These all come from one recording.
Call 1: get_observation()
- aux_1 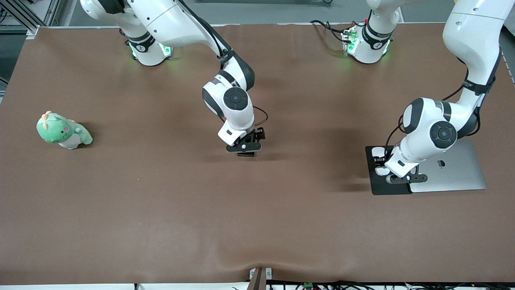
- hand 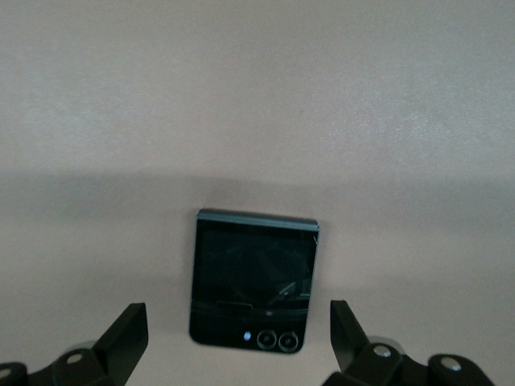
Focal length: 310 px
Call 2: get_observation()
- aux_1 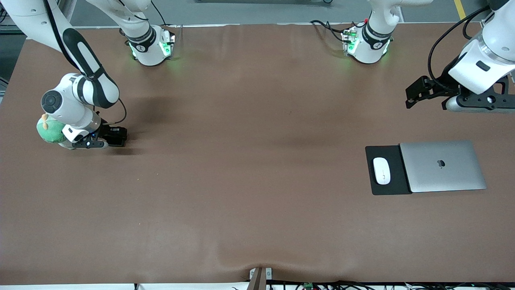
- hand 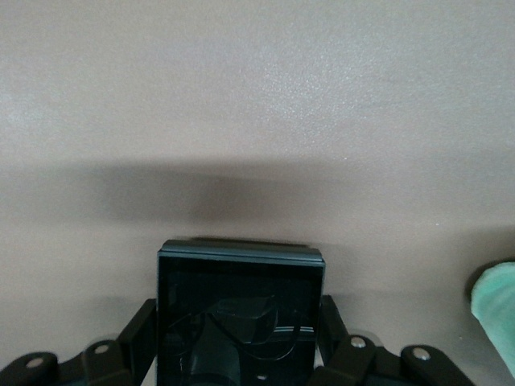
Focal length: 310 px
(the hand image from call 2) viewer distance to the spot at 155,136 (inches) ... 5.7
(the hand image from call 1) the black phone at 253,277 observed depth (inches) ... 7.4
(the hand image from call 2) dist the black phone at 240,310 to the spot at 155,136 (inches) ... 3.5
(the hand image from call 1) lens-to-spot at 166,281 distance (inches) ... 8.0
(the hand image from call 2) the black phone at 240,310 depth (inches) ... 5.6
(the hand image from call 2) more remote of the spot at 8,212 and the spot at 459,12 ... spot at 8,212
